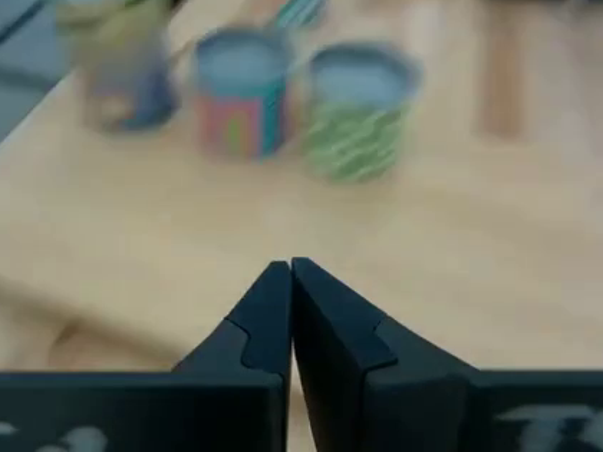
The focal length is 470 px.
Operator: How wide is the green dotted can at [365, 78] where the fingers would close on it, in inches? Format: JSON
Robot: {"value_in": 2.1}
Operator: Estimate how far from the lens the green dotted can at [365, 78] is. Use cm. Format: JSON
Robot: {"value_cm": 27.2}
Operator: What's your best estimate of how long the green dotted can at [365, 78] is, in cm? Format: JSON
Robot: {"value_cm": 8.2}
